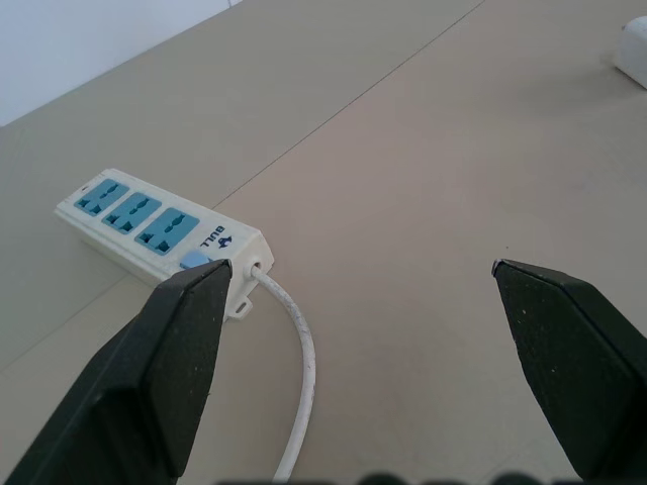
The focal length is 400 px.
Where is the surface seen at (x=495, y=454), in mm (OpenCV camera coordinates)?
(73, 89, 167)

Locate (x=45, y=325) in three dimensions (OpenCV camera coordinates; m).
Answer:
(-0.186, 0.055, 0.265)

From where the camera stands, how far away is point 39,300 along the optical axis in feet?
0.919

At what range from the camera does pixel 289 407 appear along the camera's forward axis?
0.197m

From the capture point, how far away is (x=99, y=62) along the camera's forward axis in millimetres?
513

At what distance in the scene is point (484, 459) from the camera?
0.548ft

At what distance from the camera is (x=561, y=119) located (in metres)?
0.300

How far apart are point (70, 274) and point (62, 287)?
1.1 cm

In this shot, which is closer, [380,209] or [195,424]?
[195,424]

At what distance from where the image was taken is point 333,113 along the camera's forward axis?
35.5cm

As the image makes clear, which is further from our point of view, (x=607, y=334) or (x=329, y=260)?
(x=329, y=260)

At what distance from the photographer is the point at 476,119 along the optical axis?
318 mm

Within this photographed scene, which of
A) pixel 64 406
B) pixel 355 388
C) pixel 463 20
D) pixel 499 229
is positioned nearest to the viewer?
pixel 64 406

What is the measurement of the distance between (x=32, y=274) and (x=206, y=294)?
0.289 metres

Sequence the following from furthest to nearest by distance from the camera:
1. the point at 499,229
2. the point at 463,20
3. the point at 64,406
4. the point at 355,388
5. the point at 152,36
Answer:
the point at 152,36 → the point at 463,20 → the point at 499,229 → the point at 355,388 → the point at 64,406

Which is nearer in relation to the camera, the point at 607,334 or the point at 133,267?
the point at 607,334

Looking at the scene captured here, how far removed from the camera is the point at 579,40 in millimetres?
360

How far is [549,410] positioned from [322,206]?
0.220 metres

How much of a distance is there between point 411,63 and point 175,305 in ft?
1.269

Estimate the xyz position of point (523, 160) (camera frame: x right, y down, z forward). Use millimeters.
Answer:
(140, -59, 280)

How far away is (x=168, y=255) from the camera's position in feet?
0.750

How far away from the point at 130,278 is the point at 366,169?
0.187 m
